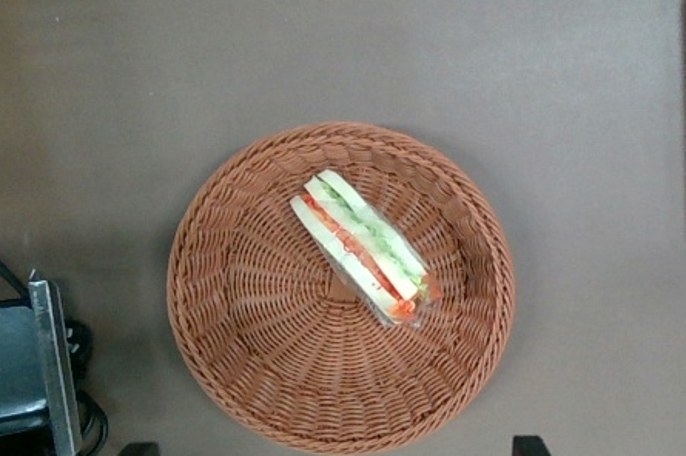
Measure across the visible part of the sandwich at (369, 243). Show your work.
Actual size ≈ 5.4 cm
Opposite edges: (338, 271), (391, 224)
Size in the image = √((391 − 338)² + (271 − 224)²) = 71 px
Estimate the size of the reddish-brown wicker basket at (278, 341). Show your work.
Actual size ≈ 29.0 cm
Opposite edges: (168, 288), (514, 288)
Size in the image = 514 − 168 = 346 px
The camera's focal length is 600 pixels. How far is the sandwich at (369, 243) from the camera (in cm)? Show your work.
Depth = focal length × actual size ÷ size in the image = 600 × 5.4 ÷ 71 = 45.6 cm
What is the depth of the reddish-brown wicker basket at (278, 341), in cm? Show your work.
Depth = focal length × actual size ÷ size in the image = 600 × 29.0 ÷ 346 = 50.3 cm
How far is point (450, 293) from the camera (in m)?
0.554
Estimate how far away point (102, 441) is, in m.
0.567
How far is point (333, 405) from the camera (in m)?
0.564
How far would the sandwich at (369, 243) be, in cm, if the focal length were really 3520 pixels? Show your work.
Depth = focal length × actual size ÷ size in the image = 3520 × 5.4 ÷ 71 = 267.7 cm
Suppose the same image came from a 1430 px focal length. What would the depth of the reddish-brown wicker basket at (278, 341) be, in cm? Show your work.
Depth = focal length × actual size ÷ size in the image = 1430 × 29.0 ÷ 346 = 119.9 cm
